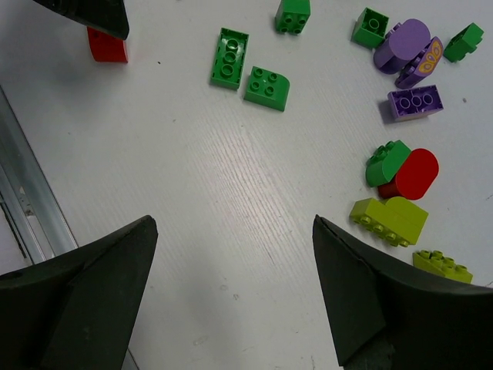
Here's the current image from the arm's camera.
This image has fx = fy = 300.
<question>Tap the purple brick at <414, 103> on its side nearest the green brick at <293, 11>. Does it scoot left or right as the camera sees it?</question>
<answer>Right.</answer>
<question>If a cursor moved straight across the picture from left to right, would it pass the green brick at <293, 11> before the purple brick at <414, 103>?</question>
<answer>Yes.</answer>
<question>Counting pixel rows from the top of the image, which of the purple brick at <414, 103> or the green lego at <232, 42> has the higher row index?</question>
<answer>The purple brick.</answer>
